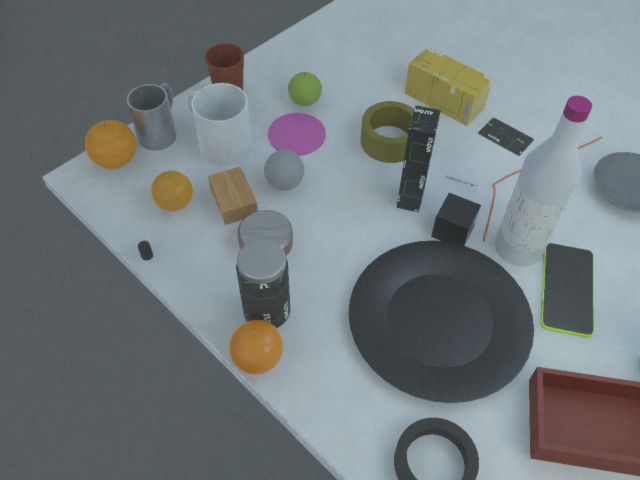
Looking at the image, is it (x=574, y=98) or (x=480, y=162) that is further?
(x=480, y=162)

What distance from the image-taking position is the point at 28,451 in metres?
1.534

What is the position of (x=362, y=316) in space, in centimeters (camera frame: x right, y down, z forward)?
(6.1, 11.0, 97.9)

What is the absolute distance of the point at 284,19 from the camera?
2.461 m

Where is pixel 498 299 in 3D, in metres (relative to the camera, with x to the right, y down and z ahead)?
(0.264, 0.088, 1.001)

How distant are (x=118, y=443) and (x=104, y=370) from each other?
0.191m

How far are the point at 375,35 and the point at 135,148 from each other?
0.548m

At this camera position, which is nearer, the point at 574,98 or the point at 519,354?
the point at 574,98

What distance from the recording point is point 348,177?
1.150 meters

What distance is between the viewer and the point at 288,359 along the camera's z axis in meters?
0.952

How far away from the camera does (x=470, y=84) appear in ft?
3.877

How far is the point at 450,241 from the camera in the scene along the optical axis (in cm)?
106.4

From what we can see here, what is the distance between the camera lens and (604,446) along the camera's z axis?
0.880m

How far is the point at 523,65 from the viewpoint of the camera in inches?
52.06

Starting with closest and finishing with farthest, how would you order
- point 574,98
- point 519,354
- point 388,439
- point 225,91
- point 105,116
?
point 574,98
point 388,439
point 519,354
point 225,91
point 105,116

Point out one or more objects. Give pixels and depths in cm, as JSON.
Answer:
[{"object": "mug", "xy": [153, 122], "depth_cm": 112.9}, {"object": "block", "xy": [232, 195], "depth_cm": 108.2}]

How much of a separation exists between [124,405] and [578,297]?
1.077 m

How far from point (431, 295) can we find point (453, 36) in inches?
24.48
